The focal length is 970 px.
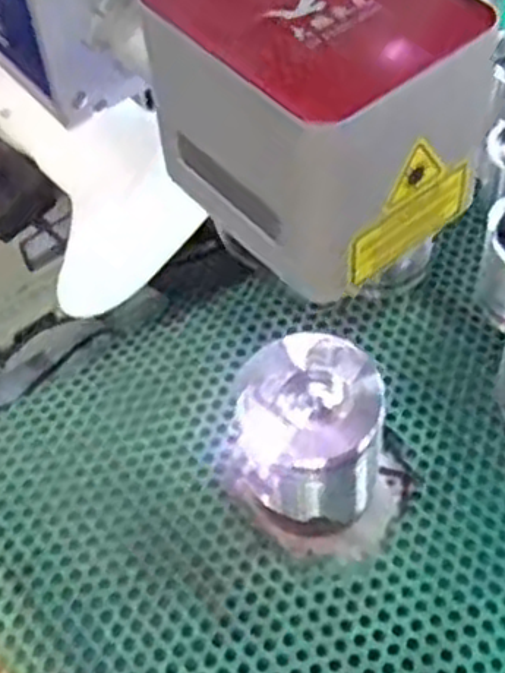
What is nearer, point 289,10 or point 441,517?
point 289,10

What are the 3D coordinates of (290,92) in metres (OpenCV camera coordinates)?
(0.013, -0.085, 0.330)

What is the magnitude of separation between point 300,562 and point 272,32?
1.331ft

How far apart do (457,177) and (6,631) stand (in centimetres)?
42.6

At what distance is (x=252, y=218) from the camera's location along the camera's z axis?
400 millimetres

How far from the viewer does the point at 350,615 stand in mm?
641

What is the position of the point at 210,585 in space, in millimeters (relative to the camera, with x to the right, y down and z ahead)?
(-27, 157, 656)

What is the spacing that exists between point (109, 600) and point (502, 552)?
257 mm

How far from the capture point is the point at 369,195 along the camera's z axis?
1.212ft

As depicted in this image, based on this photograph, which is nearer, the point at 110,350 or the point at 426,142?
the point at 426,142

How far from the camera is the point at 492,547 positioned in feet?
2.170

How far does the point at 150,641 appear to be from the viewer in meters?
0.638

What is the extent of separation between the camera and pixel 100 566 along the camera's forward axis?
2.195ft

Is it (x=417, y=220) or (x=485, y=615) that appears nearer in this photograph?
(x=417, y=220)

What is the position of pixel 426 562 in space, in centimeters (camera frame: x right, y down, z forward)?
(11.4, 14.4, 65.8)

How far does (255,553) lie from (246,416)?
4.27 inches

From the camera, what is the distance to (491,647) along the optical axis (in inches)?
24.80

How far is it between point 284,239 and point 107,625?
1.154 feet

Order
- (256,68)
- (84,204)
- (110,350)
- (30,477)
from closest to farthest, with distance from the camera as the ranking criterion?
(256,68) → (84,204) → (30,477) → (110,350)

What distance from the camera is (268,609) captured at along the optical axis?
646 mm

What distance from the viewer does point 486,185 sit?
80.8 cm

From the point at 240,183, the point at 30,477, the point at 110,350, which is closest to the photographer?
the point at 240,183

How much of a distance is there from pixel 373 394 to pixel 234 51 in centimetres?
33.3
